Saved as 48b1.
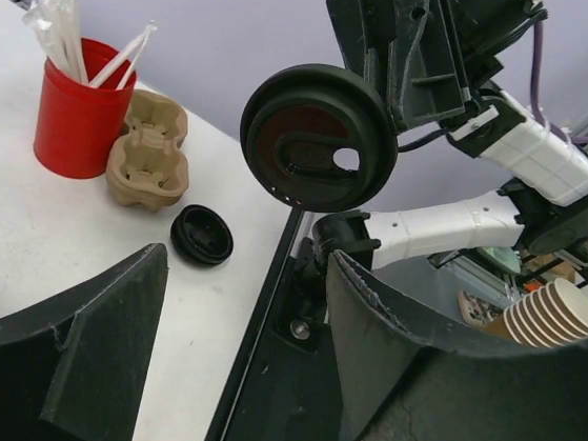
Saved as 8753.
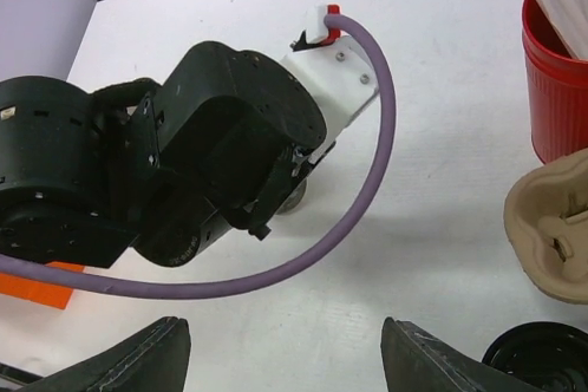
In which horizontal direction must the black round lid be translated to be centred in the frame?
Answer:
Left
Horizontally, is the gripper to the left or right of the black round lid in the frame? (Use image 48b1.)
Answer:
Right
